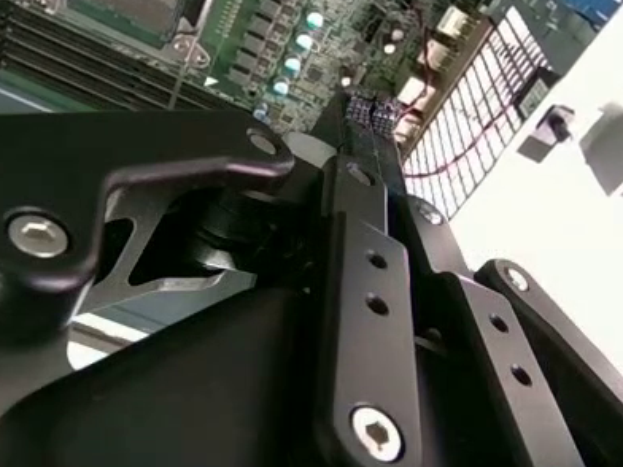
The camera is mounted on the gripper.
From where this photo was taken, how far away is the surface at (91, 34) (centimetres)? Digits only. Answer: 33.4
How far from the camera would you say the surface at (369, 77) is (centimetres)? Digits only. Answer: 34.2
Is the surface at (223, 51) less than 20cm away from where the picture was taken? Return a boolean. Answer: false
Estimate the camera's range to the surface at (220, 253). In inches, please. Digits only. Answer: 4.7
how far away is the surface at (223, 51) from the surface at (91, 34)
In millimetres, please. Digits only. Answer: 70
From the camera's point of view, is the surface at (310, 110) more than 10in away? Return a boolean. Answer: true
